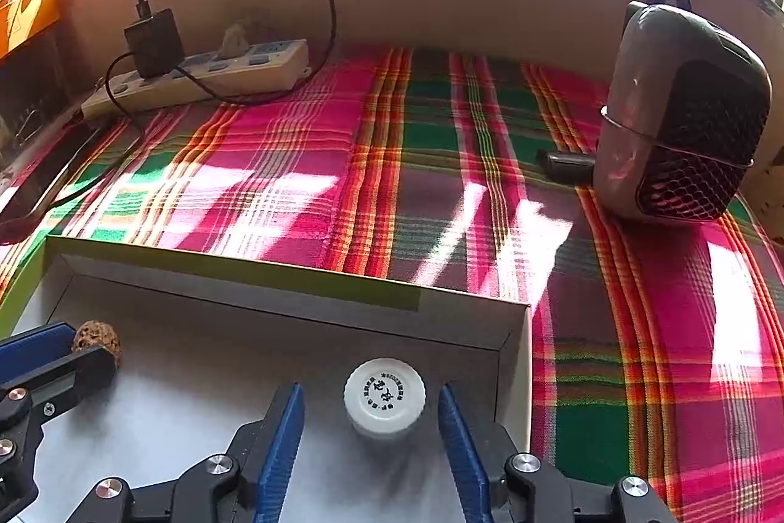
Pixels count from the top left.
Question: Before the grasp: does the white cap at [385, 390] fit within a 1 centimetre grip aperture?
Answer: No.

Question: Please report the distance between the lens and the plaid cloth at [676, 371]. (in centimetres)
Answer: 13.5 centimetres.

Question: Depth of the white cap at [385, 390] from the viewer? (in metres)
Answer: 0.120 metres.

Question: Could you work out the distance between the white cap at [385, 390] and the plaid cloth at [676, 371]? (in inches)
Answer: 5.7 inches.

